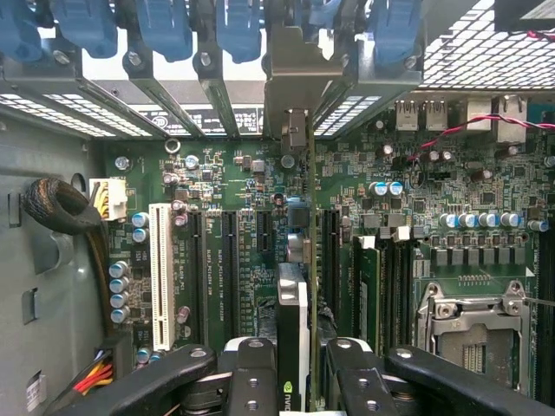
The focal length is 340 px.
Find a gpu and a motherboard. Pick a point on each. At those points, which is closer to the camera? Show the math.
Gpu: at (294, 321), depth ≈ 12.6 cm
Motherboard: at (218, 191), depth ≈ 21.0 cm
Compare the depths: 12.6 < 21.0
Answer: gpu
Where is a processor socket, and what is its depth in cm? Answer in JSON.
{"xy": [473, 333], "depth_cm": 21.9}
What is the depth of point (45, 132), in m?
0.160
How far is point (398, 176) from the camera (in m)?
0.214
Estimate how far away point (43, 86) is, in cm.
10.3
